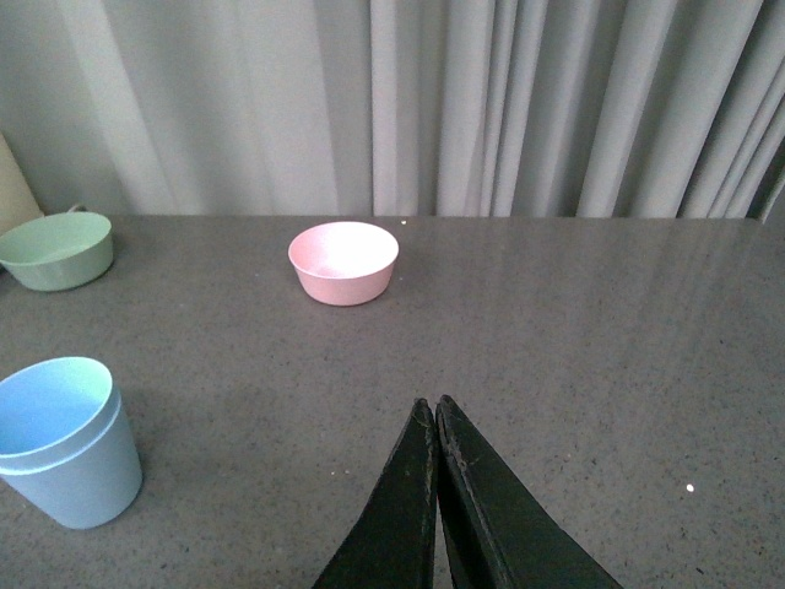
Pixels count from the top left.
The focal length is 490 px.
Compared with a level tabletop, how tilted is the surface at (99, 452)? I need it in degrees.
84
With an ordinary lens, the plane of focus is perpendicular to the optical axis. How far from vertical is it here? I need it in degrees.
35
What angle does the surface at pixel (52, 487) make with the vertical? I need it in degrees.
8
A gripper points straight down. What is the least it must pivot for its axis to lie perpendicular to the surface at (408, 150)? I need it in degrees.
87
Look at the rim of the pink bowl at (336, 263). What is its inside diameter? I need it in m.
0.121
